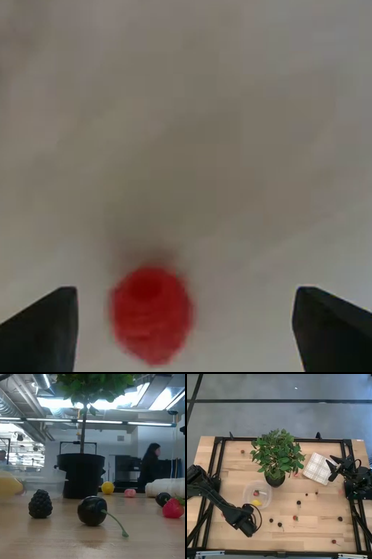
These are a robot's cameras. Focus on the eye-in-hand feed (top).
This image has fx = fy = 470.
The picture puts the red berry @ (150, 311) at a depth of 0.120m.
To fit around the red berry @ (150, 311), the fingers should spread 0.022m.
